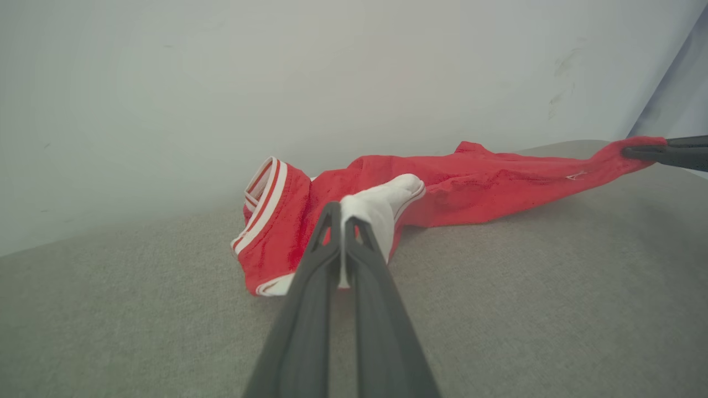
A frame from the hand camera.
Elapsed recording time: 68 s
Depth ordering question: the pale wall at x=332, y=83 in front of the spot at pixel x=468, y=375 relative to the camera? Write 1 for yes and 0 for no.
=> 0
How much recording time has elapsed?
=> 68 seconds
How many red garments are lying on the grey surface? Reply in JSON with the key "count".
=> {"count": 1}
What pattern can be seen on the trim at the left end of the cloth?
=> It has red and white stripes.
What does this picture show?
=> A red garment with white trim lies on a grey surface against a pale wall, with a gripper holding its white part in the foreground and another dark gripper pulling at its far end on the right.
